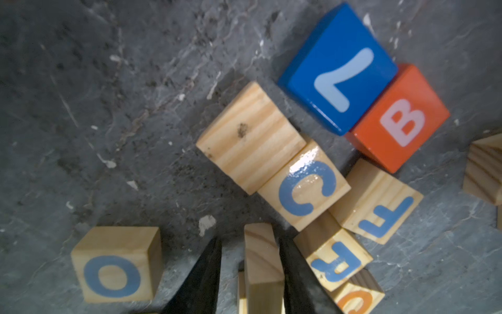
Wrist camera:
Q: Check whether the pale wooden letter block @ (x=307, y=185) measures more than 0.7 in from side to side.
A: Yes
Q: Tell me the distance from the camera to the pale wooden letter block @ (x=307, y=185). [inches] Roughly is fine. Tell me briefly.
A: Somewhere near 3 in.
